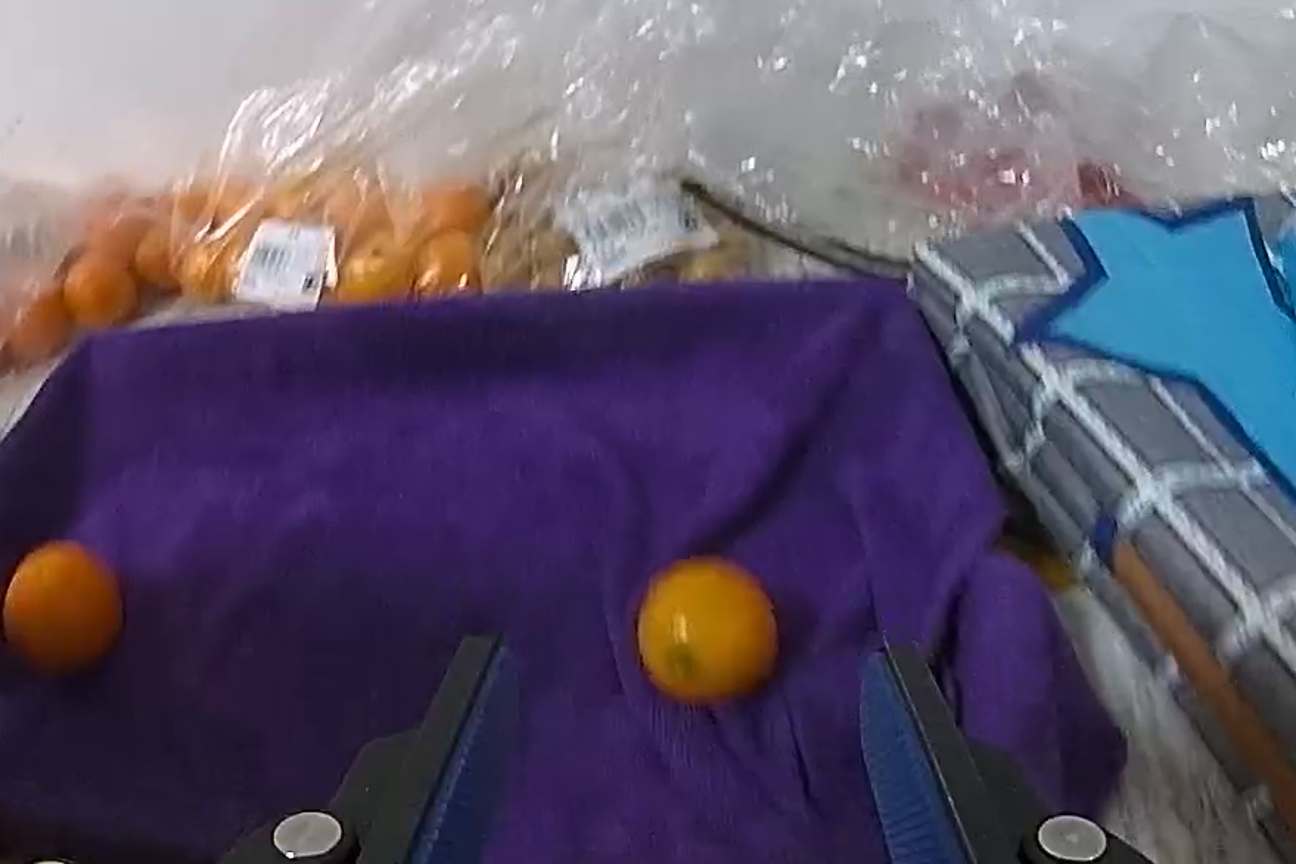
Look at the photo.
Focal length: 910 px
The smaller yellow-orange citrus at 705,628 is approximately 3.3 centimetres in width.
The estimated depth of the smaller yellow-orange citrus at 705,628 from the camera is 20.3 centimetres.
